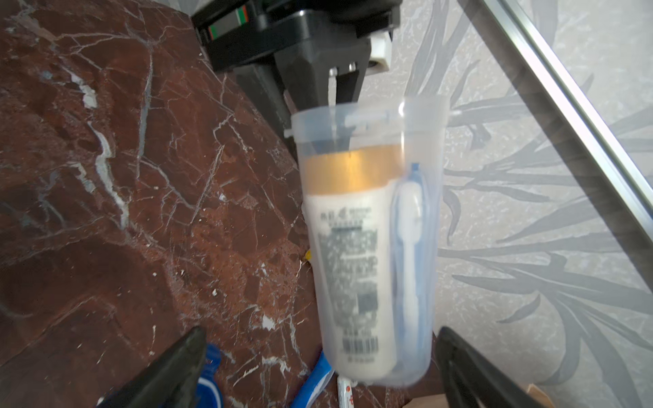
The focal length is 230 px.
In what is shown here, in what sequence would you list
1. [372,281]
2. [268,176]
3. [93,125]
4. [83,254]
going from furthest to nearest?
1. [268,176]
2. [93,125]
3. [83,254]
4. [372,281]

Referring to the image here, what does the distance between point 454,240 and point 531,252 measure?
12.9cm

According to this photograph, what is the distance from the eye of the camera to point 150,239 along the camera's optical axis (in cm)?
25.4

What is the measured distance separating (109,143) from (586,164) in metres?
0.69

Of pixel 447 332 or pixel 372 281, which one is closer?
pixel 447 332

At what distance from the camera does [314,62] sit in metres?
0.10

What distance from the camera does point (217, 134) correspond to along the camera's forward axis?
0.38 m

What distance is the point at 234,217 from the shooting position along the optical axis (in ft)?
1.09

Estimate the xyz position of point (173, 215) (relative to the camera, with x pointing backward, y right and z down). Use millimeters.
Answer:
(-280, -177, 11)

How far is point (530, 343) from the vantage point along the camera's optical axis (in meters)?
0.46

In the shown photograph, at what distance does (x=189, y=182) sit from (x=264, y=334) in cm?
21.1

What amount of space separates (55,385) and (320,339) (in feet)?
0.88

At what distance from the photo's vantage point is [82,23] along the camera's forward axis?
1.008 feet

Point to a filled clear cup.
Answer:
(368, 247)

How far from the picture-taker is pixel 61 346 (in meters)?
0.18

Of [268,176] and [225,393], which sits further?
[268,176]

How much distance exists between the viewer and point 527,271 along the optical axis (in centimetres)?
44.9

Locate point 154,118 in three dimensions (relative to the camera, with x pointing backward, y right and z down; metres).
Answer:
(-0.316, -0.227, -0.112)
